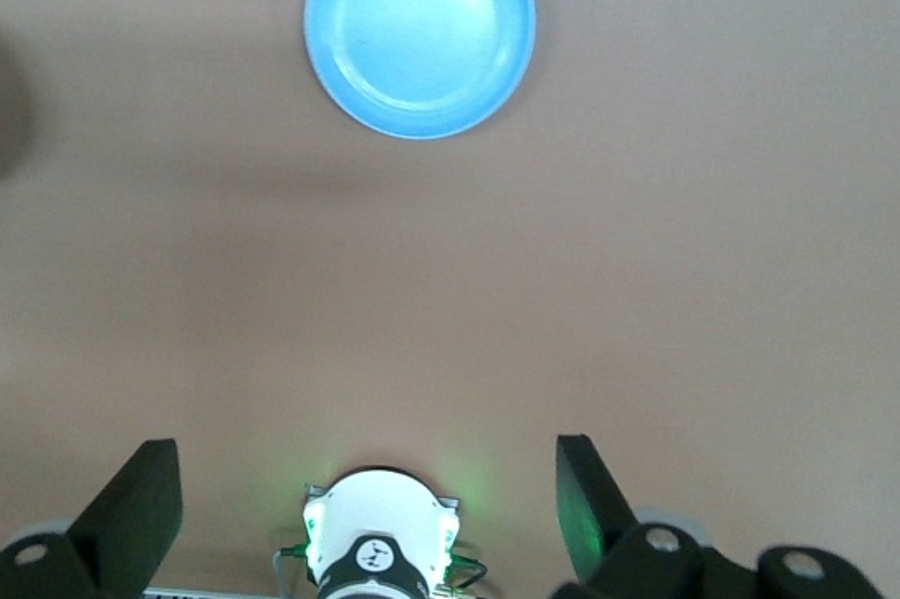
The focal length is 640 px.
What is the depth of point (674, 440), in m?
0.719
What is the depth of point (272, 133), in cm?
61.3
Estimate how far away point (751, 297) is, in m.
0.652
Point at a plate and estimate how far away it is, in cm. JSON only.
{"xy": [419, 9], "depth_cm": 56.1}
